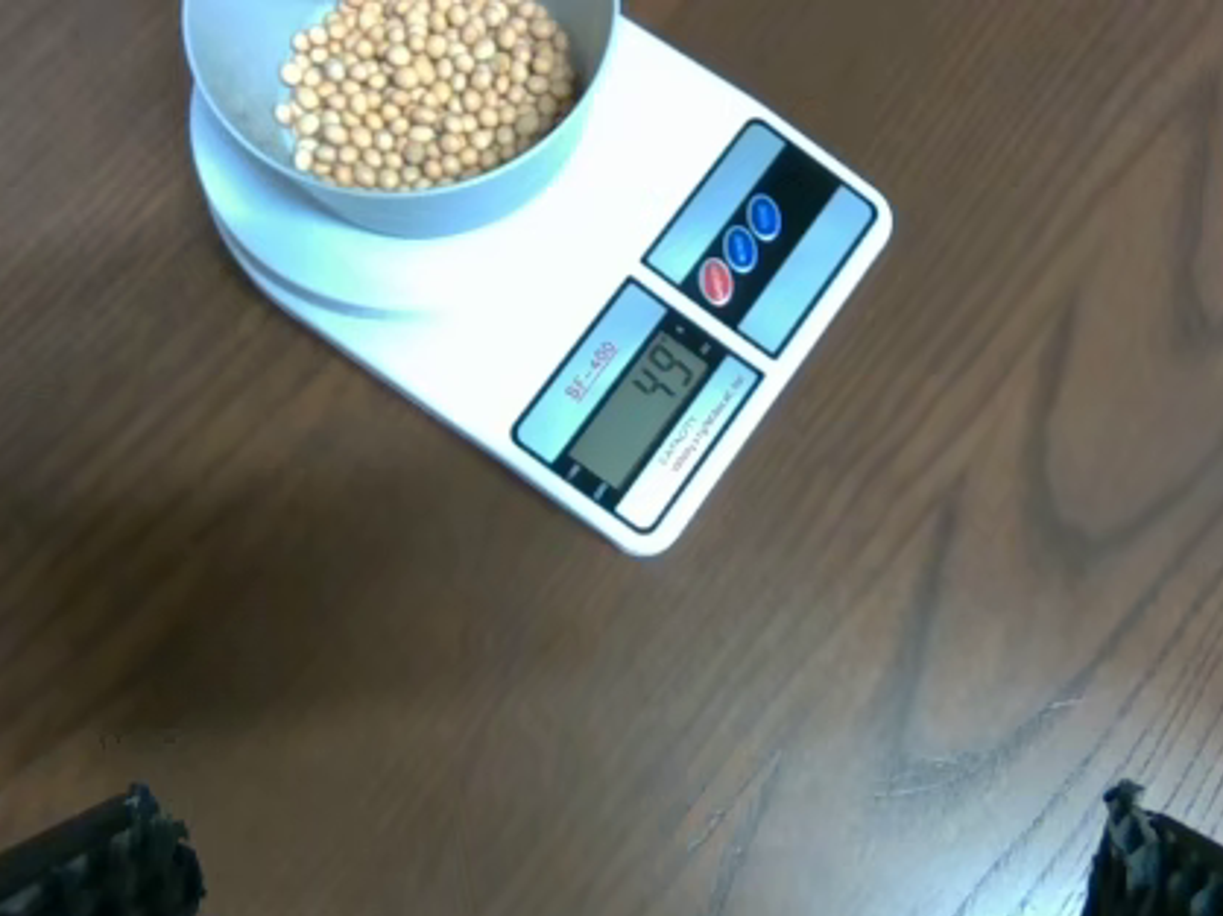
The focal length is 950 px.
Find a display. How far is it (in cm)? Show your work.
Pixel: (662, 378)
Edges: (592, 473), (684, 348)
Span in the image = sqrt((684 - 592)^2 + (473 - 348)^2) = 155 px
True span: about 5.1 cm
Depth = focal length * true span / span in the image = 950 * 5.1 / 155 = 31.3 cm
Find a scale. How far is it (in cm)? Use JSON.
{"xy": [598, 326], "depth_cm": 30.7}
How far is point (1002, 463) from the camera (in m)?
0.324
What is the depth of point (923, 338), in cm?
33.3
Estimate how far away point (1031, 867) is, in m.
0.298
